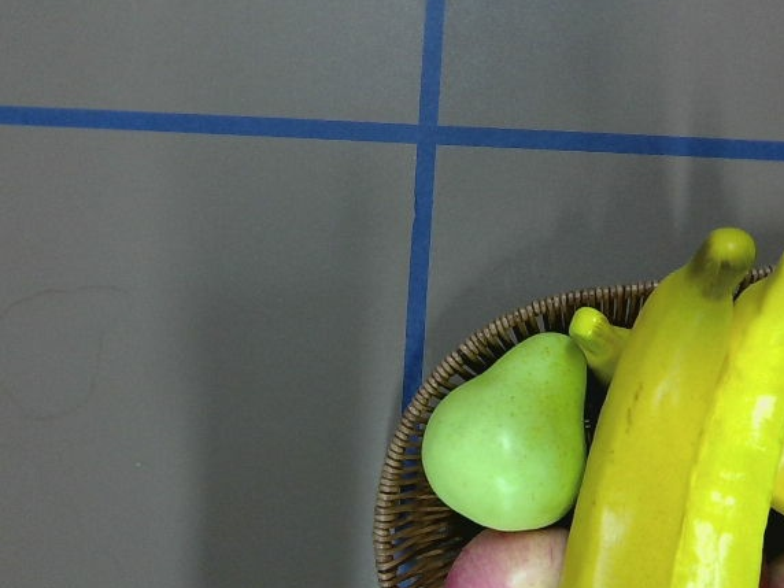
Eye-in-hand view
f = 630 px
Prompt: In terms of width, is the pear larger than 14 cm? (yes/no)
Response: no

Prompt: What vertical direction in the picture is the pear from the basket at pixel (411, 527), up or down?
Response: up

